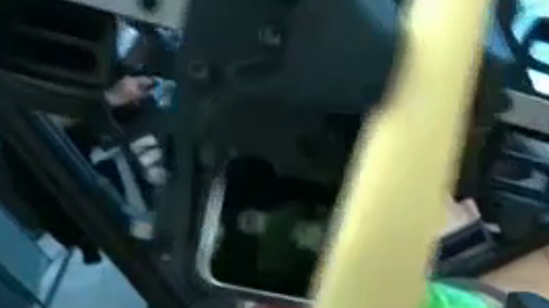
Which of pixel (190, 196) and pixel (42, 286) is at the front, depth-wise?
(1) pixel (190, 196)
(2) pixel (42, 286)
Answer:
(1) pixel (190, 196)
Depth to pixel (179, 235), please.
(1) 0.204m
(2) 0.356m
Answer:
(1) 0.204m
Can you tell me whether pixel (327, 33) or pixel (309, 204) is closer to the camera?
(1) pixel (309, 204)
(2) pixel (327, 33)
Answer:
(2) pixel (327, 33)
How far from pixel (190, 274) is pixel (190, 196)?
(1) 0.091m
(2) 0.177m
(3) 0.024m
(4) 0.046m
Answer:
(3) 0.024m
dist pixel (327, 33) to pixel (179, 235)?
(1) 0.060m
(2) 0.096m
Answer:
(2) 0.096m
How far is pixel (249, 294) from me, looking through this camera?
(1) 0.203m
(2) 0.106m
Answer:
(1) 0.203m
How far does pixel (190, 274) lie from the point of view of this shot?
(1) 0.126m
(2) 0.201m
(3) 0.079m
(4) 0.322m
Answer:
(2) 0.201m
